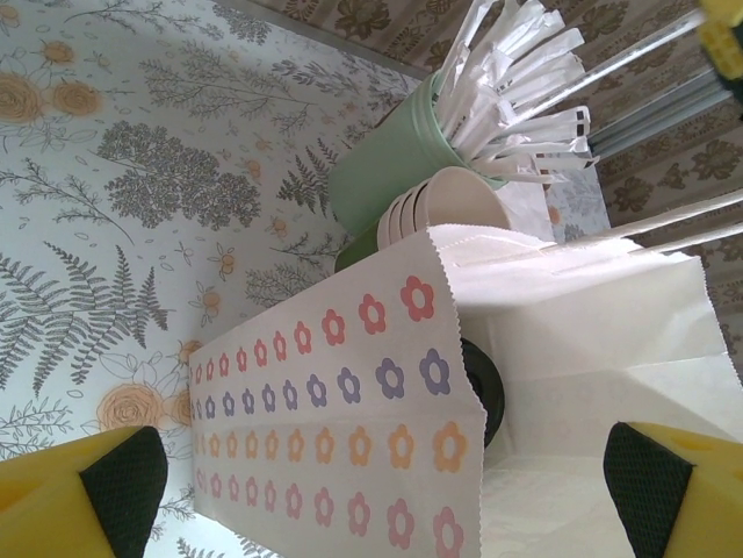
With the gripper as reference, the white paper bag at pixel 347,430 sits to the left.
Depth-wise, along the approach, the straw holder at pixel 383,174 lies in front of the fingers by 0.32 meters.
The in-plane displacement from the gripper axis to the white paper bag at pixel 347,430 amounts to 0.01 meters to the left and 0.05 meters down.
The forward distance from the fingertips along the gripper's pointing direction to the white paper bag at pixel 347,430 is 0.05 meters.
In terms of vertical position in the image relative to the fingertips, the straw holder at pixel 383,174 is further up.
